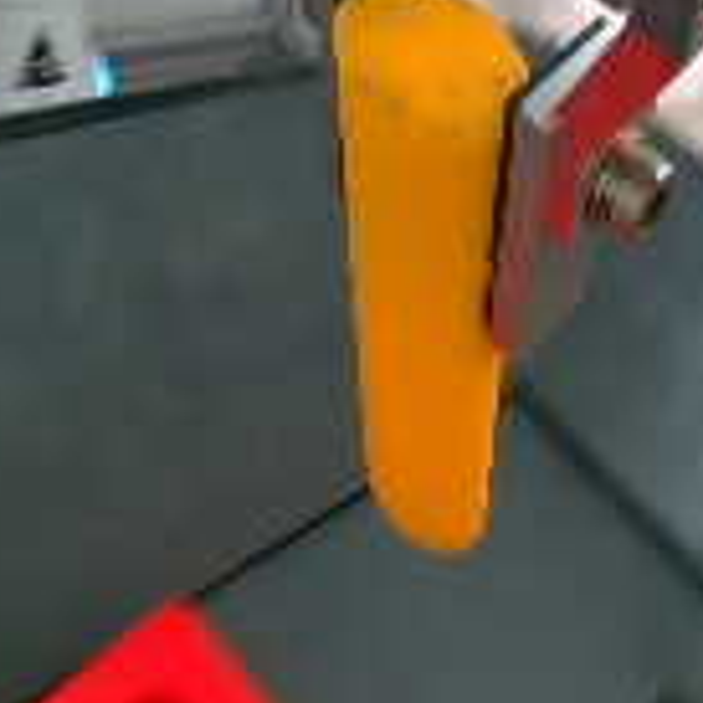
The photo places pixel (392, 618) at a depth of 49.1 cm.
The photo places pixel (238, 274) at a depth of 49.8 cm.
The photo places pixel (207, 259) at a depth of 48.6 cm.
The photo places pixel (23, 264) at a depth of 42.2 cm.
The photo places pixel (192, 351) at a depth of 47.6 cm.
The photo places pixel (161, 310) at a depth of 46.6 cm.
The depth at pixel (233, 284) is 49.5 cm.
